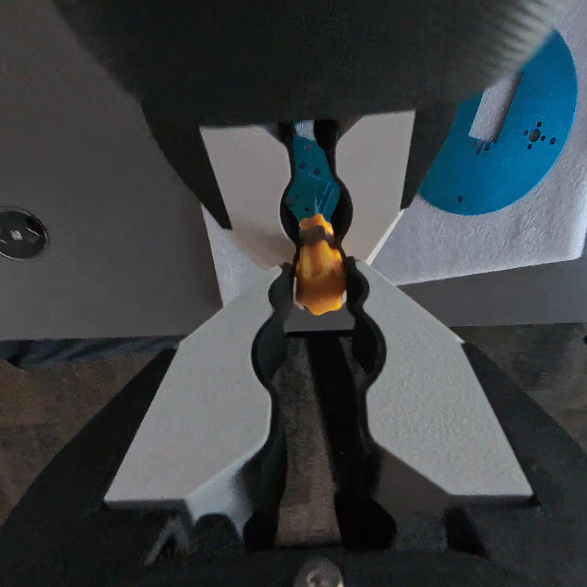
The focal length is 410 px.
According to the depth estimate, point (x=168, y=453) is 7 centimeters from the camera.
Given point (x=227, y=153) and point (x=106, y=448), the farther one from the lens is point (x=227, y=153).
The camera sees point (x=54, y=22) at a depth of 22 centimeters.
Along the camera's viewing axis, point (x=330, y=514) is 150 centimeters out.
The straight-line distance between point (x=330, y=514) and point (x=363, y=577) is 166 centimeters.
